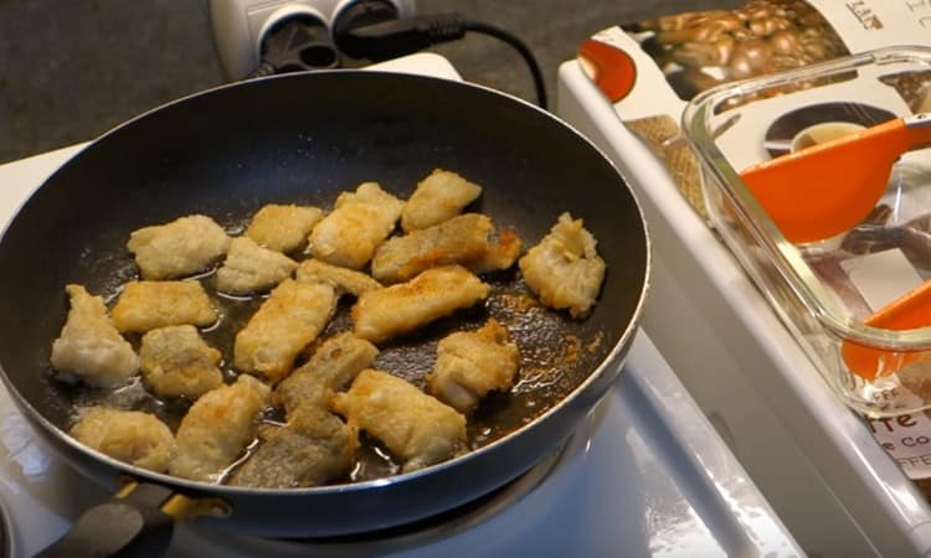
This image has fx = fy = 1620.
Of the two, the electrical cord @ x=425, y=37 and the stove burner @ x=391, y=536, which one is farther back? Answer: The electrical cord
How much does the breaded fish piece @ x=445, y=249 measure along its longest side? Answer: 6.6 cm
